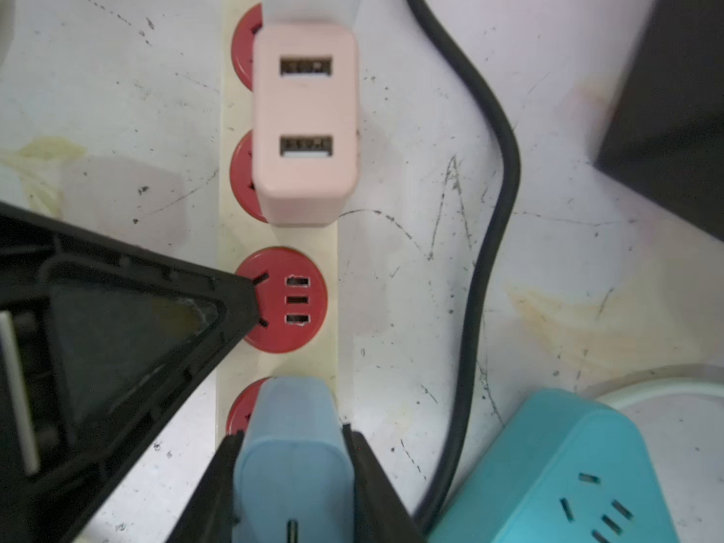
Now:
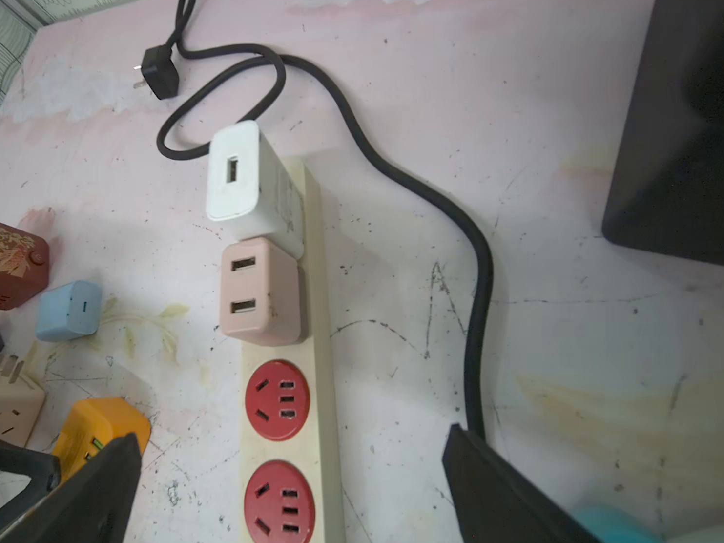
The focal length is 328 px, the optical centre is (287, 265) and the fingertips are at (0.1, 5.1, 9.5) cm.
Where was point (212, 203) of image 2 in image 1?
out of view
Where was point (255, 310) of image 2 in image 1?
[332, 158]
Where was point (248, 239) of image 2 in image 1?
[314, 21]
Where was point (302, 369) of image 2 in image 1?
[318, 262]
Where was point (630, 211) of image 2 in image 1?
[643, 149]
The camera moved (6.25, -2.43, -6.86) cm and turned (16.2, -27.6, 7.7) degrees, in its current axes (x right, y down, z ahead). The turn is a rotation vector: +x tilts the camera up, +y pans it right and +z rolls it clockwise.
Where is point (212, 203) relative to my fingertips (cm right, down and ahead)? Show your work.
Same point in image 1: out of view, so can't triangulate
Depth ≈ 14.5 cm
Right of the camera ≈ -3.3 cm
Down from the camera ≈ -2.5 cm
Offset = (right, down, depth) − fingertips = (-3.3, -2.5, 14.5) − (0.1, 5.1, 9.5) = (-3.4, -7.6, 5.0) cm
Would the fingertips close on that exact spot? no
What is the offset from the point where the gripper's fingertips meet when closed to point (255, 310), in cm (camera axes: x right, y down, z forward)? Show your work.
Same point in image 1: (332, 158)
Lens distortion: small
Without the rotation = (332, 158) rotated by (-16.2, 27.6, -7.7) degrees = (500, 228)
Disparity in x = 500 − 255 = 245 px
Pixels from centre = 500 − 287 = 213 px
Depth = (focal length × move right − pixels from centre × move ahead) ÷ disparity = (328 × 6.25 − 213 × (-6.86)) ÷ 245 = (2050 − (-1461.18)) ÷ 245 = 3511.18 ÷ 245 = 14.3 cm
Right of the camera ≈ -1.4 cm
Down from the camera ≈ 1.8 cm
Offset = (right, down, depth) − fingertips = (-1.4, 1.8, 14.3) − (0.1, 5.1, 9.5) = (-1.5, -3.3, 4.8) cm
Would the fingertips close on that exact spot? no
